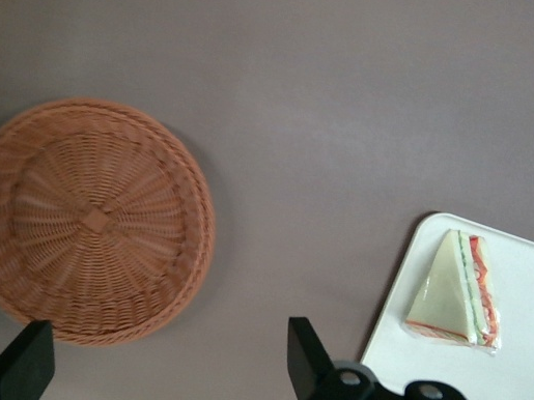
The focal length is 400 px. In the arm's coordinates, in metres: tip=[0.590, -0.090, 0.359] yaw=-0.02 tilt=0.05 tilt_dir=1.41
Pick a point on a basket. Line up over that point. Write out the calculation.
Basket: at (87, 218)
Where the gripper would land: (210, 205)
Error right in the picture ≈ -0.156 m
Error up in the picture ≈ -0.021 m
Picture right, in the arm's axes = (cos(yaw), sin(yaw)) = (cos(-0.02), sin(-0.02)) = (1.000, -0.020)
Picture up, in the arm's axes = (-sin(yaw), cos(yaw)) = (0.020, 1.000)
Move = error right · picture right + error up · picture up = -0.156 · (1.000, -0.020) + (-0.021) · (0.020, 1.000) = (-0.156, -0.018) m
Target = tip + move = (0.590, -0.090) + (-0.156, -0.018) = (0.434, -0.108) m
Length of the move = √((-0.156)² + (-0.018)²) = 0.157 m
Lined up before the move (within 0.02 m)? 0.157 ≥ 0.02, so no
